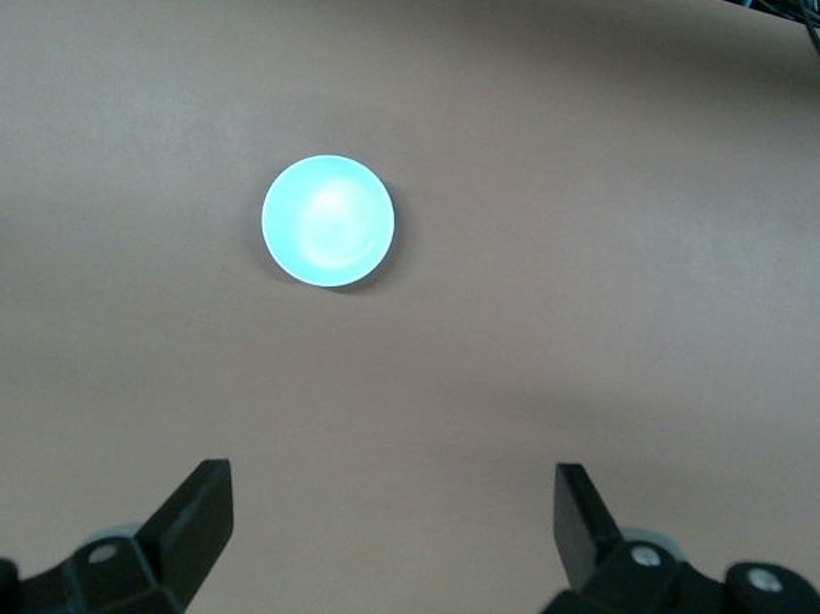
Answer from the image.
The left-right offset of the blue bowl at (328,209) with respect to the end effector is 0.089 m left.
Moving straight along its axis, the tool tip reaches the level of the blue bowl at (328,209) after 0.381 m.
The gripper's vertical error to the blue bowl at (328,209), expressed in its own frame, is 0.081 m up.
